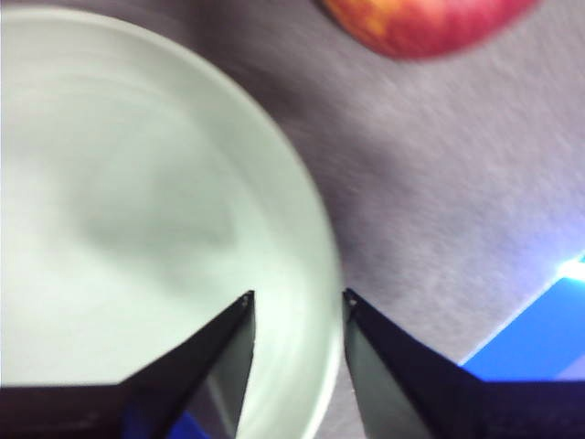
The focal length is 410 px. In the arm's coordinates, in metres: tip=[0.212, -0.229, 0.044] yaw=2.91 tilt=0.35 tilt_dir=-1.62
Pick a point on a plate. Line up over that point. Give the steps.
Plate: at (159, 200)
Where the gripper would land: (303, 289)
Offset right in the image ≈ -0.057 m
Offset up in the image ≈ 0.035 m
Image right, in the arm's axes = (cos(yaw), sin(yaw)) = (cos(2.91), sin(2.91)) = (-0.973, 0.230)
Image up, in the arm's axes = (-sin(yaw), cos(yaw)) = (-0.230, -0.973)
Move = offset right * image right + offset up * image up = -0.057 * (-0.973, 0.230) + 0.035 * (-0.230, -0.973) = (0.047, -0.047) m
Goal = tip + move = (0.212, -0.229) + (0.047, -0.047) = (0.259, -0.276) m
Length of the move = sqrt(0.047^2 + (-0.047)^2) = 0.066 m
Lined up to begin with (within 0.02 m)? 0.066 >= 0.02, so no
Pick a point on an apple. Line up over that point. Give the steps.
Apple: at (397, 27)
Where the gripper would land: (303, 289)
Offset right in the image ≈ 0.028 m
Offset up in the image ≈ 0.080 m
Image right, in the arm's axes = (cos(yaw), sin(yaw)) = (cos(2.91), sin(2.91)) = (-0.973, 0.230)
Image up, in the arm's axes = (-sin(yaw), cos(yaw)) = (-0.230, -0.973)
Move = offset right * image right + offset up * image up = 0.028 * (-0.973, 0.230) + 0.080 * (-0.230, -0.973) = (-0.046, -0.071) m
Goal = tip + move = (0.212, -0.229) + (-0.046, -0.071) = (0.166, -0.300) m
Length of the move = sqrt((-0.046)^2 + (-0.071)^2) = 0.085 m
Lined up to begin with (within 0.02 m)? 0.085 >= 0.02, so no
